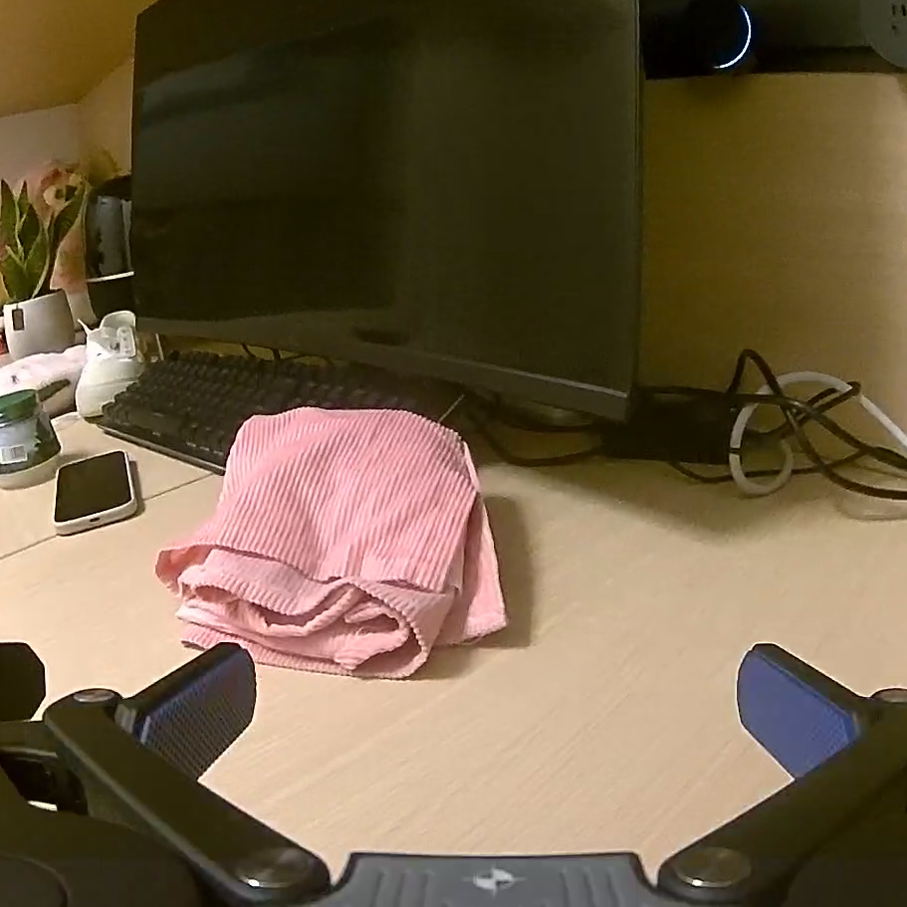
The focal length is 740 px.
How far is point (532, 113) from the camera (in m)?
0.394
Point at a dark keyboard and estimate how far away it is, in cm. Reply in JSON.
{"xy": [189, 404], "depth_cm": 68.4}
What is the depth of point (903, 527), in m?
0.442
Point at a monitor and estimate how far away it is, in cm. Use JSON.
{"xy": [388, 112], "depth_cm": 47.0}
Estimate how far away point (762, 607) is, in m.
0.389
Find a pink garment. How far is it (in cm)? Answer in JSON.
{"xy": [344, 548], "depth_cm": 39.7}
